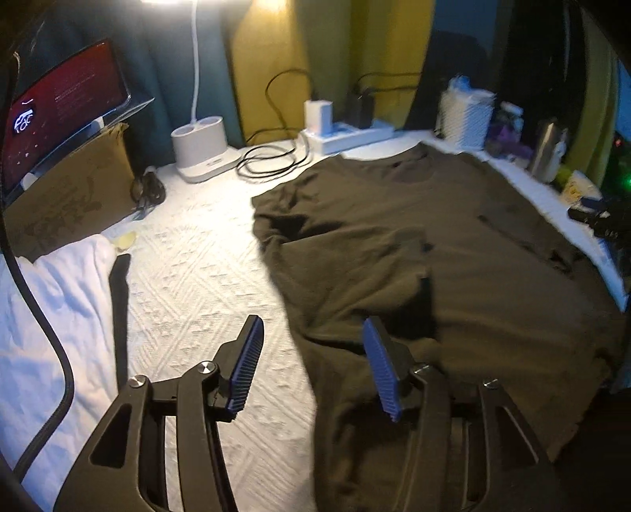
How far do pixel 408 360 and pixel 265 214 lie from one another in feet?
0.628

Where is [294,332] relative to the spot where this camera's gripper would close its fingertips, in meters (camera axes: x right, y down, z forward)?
(-0.014, 0.018, 0.041)

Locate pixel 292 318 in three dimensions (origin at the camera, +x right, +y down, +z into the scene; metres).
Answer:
(-0.017, 0.043, 0.177)

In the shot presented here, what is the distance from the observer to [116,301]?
17.5 cm

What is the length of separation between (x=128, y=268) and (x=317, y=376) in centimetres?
23.1

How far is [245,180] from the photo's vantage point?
32.3 centimetres

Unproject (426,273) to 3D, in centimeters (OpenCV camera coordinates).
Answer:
(10.6, 1.2, 21.3)

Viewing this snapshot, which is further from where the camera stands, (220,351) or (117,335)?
(117,335)

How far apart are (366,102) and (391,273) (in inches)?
12.84

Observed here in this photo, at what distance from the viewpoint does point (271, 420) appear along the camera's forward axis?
0.136m

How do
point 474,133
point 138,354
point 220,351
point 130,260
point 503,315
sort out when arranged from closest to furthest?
point 220,351 < point 138,354 < point 503,315 < point 130,260 < point 474,133

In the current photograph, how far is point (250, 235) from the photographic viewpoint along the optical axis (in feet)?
0.814

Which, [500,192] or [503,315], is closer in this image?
[503,315]

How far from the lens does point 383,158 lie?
0.373 metres

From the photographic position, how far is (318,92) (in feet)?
1.152

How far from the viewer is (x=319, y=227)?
238 mm

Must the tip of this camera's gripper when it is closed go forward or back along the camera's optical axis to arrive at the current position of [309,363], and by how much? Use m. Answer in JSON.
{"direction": "forward", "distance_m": 0.023}

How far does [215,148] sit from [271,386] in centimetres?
36.3

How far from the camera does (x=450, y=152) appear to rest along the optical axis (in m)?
0.411

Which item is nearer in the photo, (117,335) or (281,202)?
(117,335)

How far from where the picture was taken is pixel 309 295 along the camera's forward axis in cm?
18.9

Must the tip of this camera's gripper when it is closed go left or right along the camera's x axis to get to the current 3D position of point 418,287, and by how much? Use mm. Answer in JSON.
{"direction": "right", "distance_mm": 77}

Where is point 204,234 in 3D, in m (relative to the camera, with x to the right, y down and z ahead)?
(-0.121, -0.029, 0.250)

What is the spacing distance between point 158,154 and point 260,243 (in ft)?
1.024

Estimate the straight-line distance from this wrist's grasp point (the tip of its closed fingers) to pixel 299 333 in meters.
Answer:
0.044

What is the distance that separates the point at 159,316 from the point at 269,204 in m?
0.156

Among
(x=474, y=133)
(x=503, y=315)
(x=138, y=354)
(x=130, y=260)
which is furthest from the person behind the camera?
(x=474, y=133)
